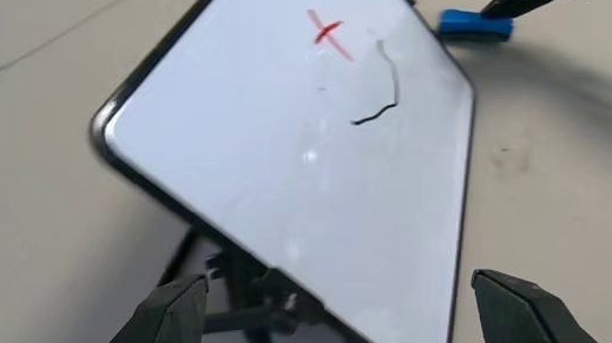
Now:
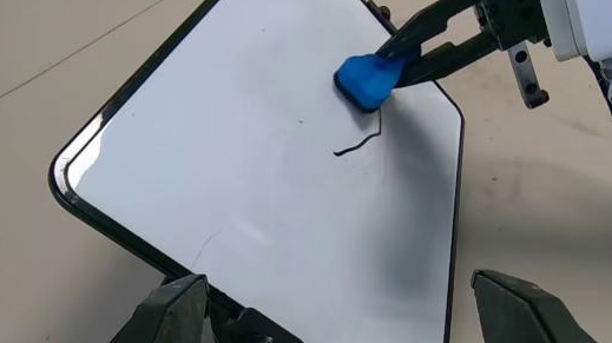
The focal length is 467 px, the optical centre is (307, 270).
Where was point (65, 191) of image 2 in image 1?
[103, 149]
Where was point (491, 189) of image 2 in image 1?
[501, 160]
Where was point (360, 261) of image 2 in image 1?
[373, 227]
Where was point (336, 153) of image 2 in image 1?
[355, 123]
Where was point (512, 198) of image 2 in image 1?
[521, 170]
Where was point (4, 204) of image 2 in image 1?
[24, 167]
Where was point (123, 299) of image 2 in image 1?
[143, 261]
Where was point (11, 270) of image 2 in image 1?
[34, 231]
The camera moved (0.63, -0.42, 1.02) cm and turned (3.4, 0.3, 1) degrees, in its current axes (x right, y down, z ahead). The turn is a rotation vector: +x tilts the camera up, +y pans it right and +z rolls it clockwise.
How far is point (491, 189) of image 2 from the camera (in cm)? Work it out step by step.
Match in image 1: (501, 160)
Lens distortion: small
Corrected for the turn = (501, 160) rotated by (-3.4, -0.3, -1) degrees = (494, 186)
Shift in x = 494 - 491 = 3 px, too small to triangulate
Estimated depth ~ 35.8 cm
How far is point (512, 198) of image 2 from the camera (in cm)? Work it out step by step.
Match in image 1: (521, 170)
Lens distortion: small
Corrected for the turn = (521, 170) rotated by (-3.4, -0.3, -1) degrees = (514, 195)
Shift in y = 195 - 198 = -3 px, too small to triangulate
Estimated depth ~ 35.1 cm
